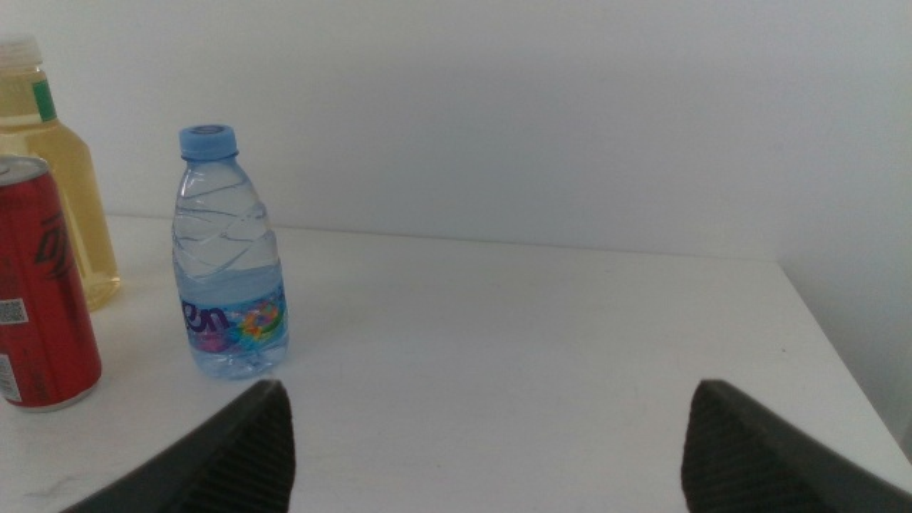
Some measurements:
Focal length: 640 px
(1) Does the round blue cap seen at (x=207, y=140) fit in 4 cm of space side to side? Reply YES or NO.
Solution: YES
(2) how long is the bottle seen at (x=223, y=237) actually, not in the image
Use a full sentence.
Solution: Measured along its longest side, the bottle seen at (x=223, y=237) is about 16.8 cm.
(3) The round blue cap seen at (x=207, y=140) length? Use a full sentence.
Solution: The span of the round blue cap seen at (x=207, y=140) along its longest direction is 3.1 cm.
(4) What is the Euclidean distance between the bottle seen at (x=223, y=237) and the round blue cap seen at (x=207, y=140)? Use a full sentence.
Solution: The distance from the bottle seen at (x=223, y=237) to the round blue cap seen at (x=207, y=140) is 5.9 cm.
